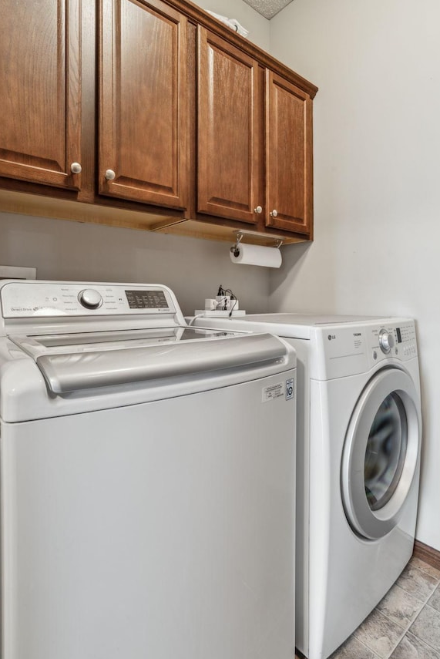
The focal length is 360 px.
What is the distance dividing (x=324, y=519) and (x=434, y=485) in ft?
2.65

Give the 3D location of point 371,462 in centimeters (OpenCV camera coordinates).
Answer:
(56, 48, 134)

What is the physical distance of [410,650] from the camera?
1229mm

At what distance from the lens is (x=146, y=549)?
2.42 feet

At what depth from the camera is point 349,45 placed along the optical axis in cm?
179

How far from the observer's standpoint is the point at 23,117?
105cm

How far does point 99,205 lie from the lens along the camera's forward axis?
4.18ft

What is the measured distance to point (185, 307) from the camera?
1.90 metres

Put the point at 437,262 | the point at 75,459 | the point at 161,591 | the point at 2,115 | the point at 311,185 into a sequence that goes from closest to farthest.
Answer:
the point at 75,459
the point at 161,591
the point at 2,115
the point at 437,262
the point at 311,185

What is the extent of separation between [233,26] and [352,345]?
5.08ft

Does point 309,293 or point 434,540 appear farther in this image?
point 309,293

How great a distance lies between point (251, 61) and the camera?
1.62 meters

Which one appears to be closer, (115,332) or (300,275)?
(115,332)

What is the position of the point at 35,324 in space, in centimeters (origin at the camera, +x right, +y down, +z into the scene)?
(-56, -2, 109)

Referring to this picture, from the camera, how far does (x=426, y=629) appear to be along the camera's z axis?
130 cm

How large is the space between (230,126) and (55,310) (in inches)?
43.3

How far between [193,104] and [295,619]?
191 centimetres

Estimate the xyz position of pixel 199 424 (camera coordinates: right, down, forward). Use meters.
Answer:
(-0.05, 0.21, 0.80)

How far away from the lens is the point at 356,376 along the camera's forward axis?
1.16 meters

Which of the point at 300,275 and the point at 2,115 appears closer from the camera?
the point at 2,115

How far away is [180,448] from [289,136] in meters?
1.71

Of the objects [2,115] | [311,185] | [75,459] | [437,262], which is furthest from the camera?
[311,185]

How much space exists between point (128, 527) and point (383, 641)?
1.13m
